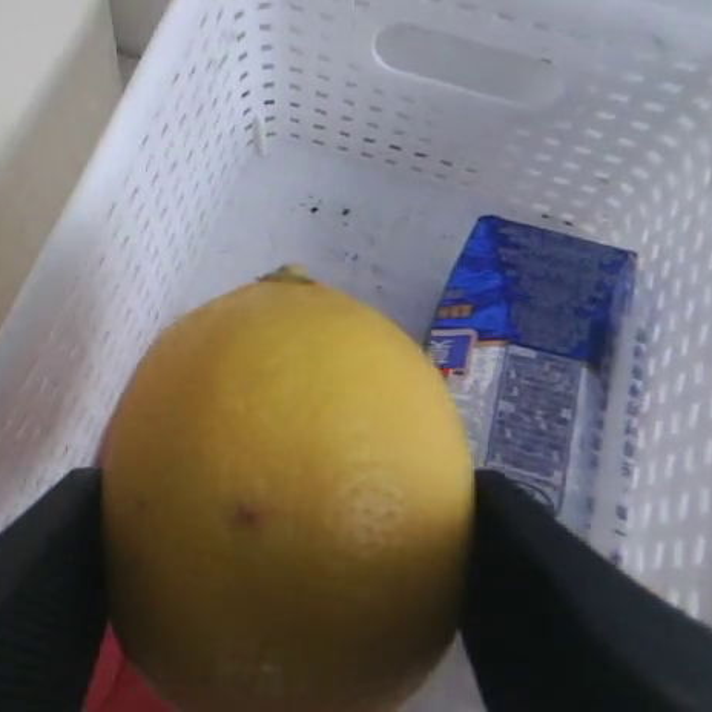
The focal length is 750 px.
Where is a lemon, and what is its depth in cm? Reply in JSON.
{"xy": [289, 501], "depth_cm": 9.2}
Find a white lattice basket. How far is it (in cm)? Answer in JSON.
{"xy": [326, 121], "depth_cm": 25.0}
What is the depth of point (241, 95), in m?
0.24
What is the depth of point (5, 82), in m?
0.17
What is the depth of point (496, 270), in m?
0.20
